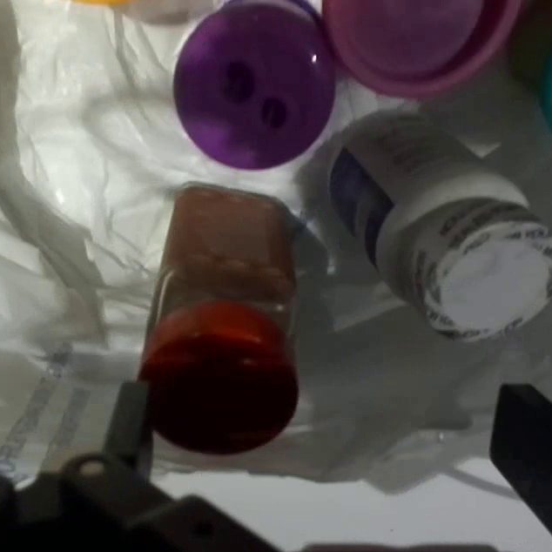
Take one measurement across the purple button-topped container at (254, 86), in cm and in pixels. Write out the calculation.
Actual span ≈ 4.5 cm
Edge pixels: (173, 85), (335, 85)
Span in pixels = 335 - 173 = 162 px
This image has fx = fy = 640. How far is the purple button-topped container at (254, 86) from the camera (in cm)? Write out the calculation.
Depth = focal length × actual span / span in pixels = 640 × 4.5 / 162 = 17.8 cm
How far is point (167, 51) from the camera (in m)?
0.216
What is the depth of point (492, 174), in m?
0.183
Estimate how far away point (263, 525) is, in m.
0.363
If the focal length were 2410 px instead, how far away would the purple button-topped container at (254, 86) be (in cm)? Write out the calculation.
Depth = focal length × actual span / span in pixels = 2410 × 4.5 / 162 = 66.9 cm
